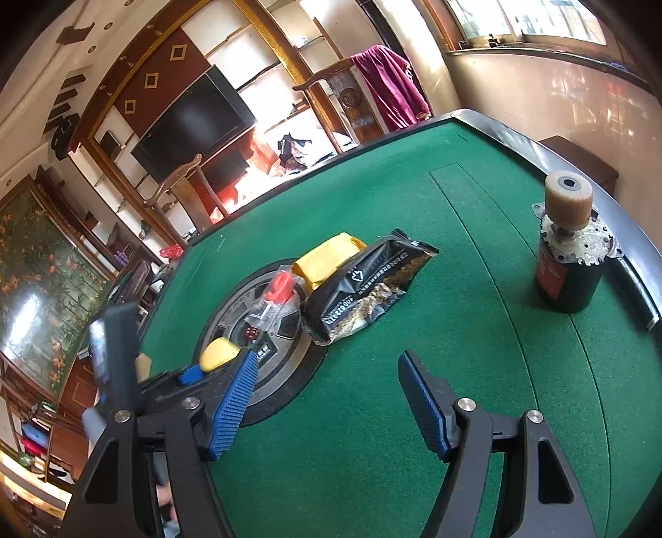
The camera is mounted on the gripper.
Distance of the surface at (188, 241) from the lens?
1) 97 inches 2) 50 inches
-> 1
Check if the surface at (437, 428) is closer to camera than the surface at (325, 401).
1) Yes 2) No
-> 1
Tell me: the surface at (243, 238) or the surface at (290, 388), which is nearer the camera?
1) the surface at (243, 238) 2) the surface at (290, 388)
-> 2
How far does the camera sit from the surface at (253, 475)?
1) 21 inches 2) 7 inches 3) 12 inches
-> 2
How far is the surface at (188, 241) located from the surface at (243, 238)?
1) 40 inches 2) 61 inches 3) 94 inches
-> 3
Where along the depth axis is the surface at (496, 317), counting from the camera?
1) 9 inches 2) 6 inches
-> 2
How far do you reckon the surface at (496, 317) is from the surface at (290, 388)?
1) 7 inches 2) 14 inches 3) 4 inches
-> 1
